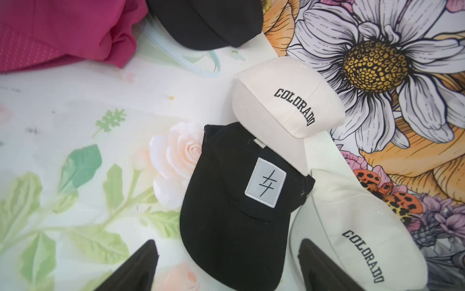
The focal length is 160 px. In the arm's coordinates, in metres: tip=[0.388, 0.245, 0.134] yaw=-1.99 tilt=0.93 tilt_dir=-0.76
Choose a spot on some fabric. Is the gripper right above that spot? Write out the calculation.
Fabric: at (296, 105)
Going straight down, the gripper lands at: (190, 234)
Gap right in the image ≈ 0.145 m
Gap up in the image ≈ 0.180 m
Image right, in the arm's axes = (cos(yaw), sin(yaw)) = (cos(-1.99), sin(-1.99)) = (-0.407, -0.913)
Image up, in the arm's axes = (-sin(yaw), cos(yaw)) = (0.913, -0.407)
Move = gap right · image right + gap up · image up = 0.145 · (-0.407, -0.913) + 0.180 · (0.913, -0.407) = (0.105, -0.206) m
Target = tip + move = (0.388, 0.245) + (0.105, -0.206) = (0.493, 0.039) m
Distance to move = √(0.105² + (-0.206)²) = 0.231 m
Lined up (within 0.02 m)? 0.231 ≥ 0.02, so no
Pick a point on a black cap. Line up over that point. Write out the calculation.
Black cap: at (246, 191)
Going straight down, the gripper lands at: (190, 234)
Gap right in the image ≈ 0.064 m
Gap up in the image ≈ 0.048 m
Image right, in the arm's axes = (cos(yaw), sin(yaw)) = (cos(-1.99), sin(-1.99)) = (-0.407, -0.913)
Image up, in the arm's axes = (-sin(yaw), cos(yaw)) = (0.913, -0.407)
Move = gap right · image right + gap up · image up = 0.064 · (-0.407, -0.913) + 0.048 · (0.913, -0.407) = (0.018, -0.078) m
Target = tip + move = (0.388, 0.245) + (0.018, -0.078) = (0.406, 0.167) m
Distance to move = √(0.018² + (-0.078)²) = 0.080 m
Lined up before moving (within 0.02 m)? 0.080 ≥ 0.02, so no
